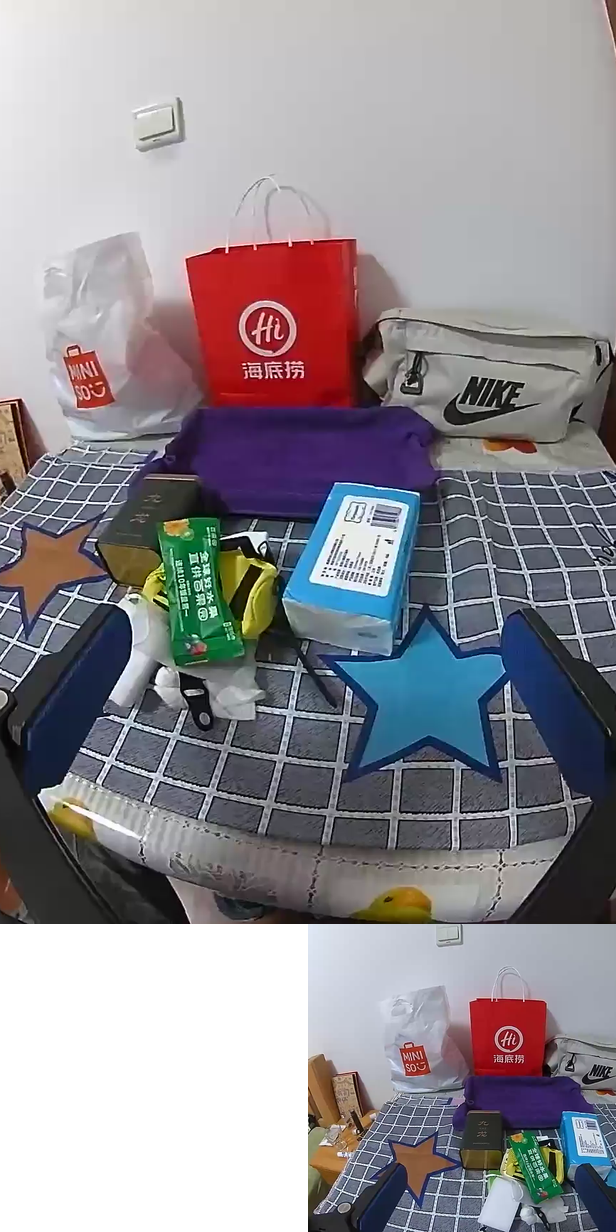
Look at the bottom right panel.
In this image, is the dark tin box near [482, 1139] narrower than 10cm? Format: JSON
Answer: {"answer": true}
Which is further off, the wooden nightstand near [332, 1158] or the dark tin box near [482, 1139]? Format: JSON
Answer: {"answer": "wooden nightstand"}
